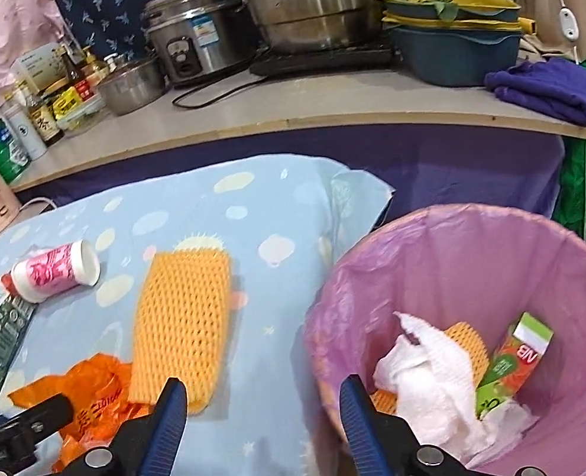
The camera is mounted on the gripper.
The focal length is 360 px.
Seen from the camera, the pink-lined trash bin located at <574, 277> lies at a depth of 243 millimetres.
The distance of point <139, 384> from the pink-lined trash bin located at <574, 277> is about 350 millimetres.
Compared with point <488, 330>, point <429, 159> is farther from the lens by 253 millimetres.
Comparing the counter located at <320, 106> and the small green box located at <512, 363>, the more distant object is the counter.
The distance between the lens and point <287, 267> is 324 millimetres.
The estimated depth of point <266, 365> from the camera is 251 millimetres.
